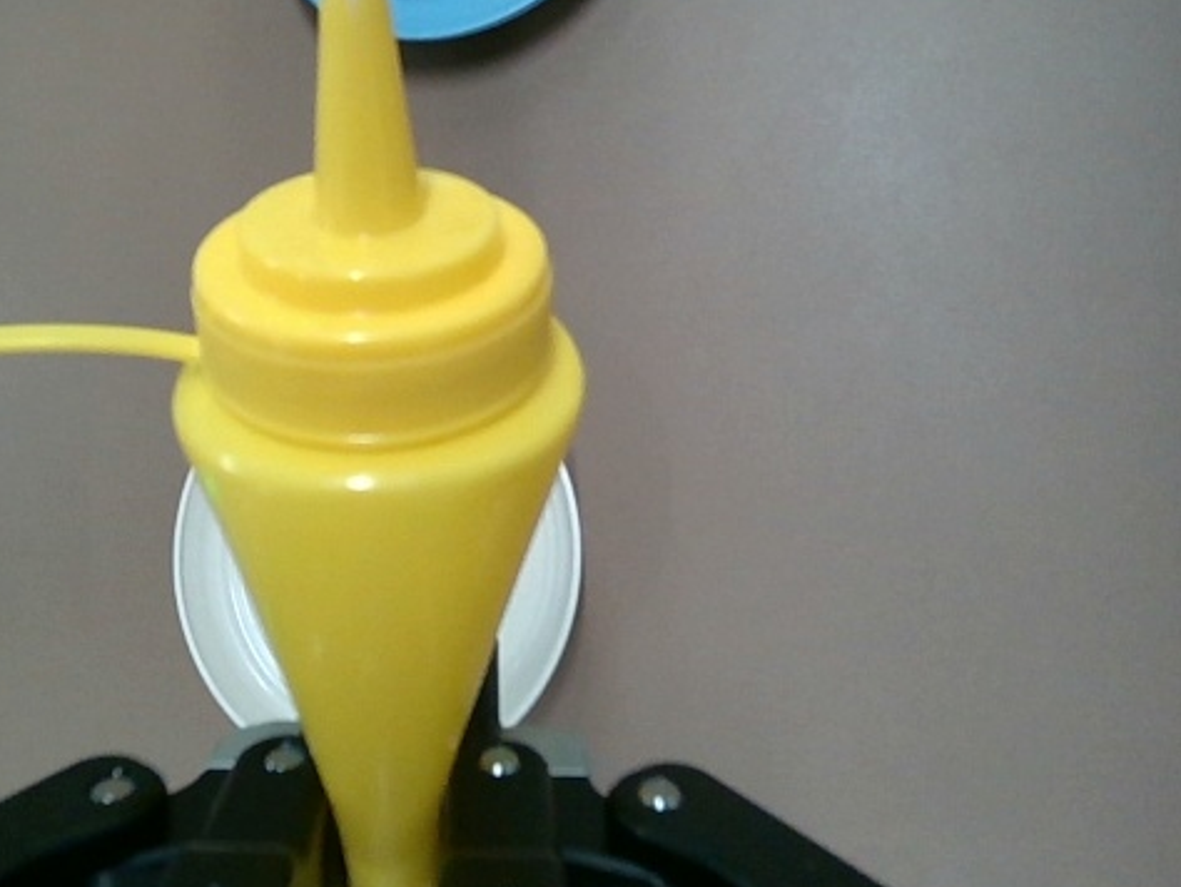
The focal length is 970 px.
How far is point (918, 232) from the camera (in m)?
0.40
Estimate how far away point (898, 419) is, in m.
0.39
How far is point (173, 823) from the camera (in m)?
0.11
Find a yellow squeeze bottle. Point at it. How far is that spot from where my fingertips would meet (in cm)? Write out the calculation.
Where the fingertips would meet: at (420, 691), depth ~ 16.4 cm
Yellow squeeze bottle: at (374, 409), depth ~ 8.5 cm
Ahead = object depth - fingertip depth = 8.5 - 16.4 = -7.9 cm
Right of the fingertips ~ 0.1 cm
Down from the fingertips ~ -5.4 cm
Straight-line distance = sqrt(ahead**2 + right**2 + down**2) = sqrt((-7.9)**2 + 0.1**2 + (-5.4)**2) = 9.6 cm
